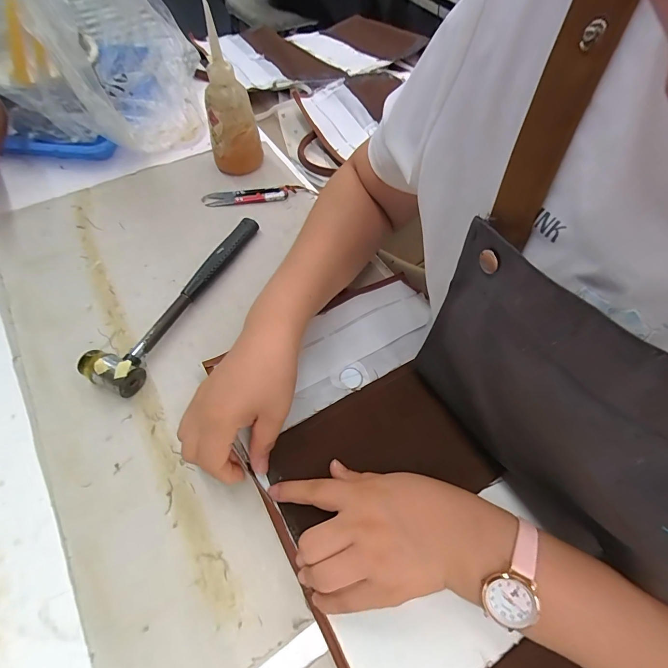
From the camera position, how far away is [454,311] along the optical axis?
10.05 inches

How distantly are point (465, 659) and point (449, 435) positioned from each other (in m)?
0.15

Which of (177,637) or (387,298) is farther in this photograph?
(387,298)

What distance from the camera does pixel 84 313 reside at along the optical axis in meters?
0.39

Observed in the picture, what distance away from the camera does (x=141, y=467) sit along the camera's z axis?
0.31 metres

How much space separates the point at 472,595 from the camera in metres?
0.22

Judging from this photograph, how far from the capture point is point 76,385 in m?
0.34

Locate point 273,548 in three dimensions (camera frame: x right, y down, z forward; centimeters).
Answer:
(-4.7, 16.6, 28.3)

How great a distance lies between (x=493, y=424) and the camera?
10.21 inches

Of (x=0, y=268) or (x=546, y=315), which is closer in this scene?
(x=546, y=315)

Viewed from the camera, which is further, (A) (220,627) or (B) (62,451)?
(B) (62,451)

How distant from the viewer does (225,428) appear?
0.864 ft

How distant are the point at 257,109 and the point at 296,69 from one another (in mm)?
288

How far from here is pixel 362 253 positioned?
0.37m

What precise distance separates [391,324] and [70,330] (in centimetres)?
32.7

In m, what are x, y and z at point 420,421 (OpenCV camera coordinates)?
(0.078, 0.079, 0.326)

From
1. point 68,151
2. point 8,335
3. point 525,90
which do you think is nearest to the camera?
point 525,90

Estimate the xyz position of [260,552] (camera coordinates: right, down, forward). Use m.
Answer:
(-0.056, 0.169, 0.281)

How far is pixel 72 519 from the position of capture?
288 millimetres

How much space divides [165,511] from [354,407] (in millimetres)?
176

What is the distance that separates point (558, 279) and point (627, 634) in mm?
194

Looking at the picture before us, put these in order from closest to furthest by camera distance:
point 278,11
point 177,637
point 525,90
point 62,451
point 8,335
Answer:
point 525,90, point 177,637, point 62,451, point 8,335, point 278,11

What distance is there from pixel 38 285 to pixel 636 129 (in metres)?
0.52
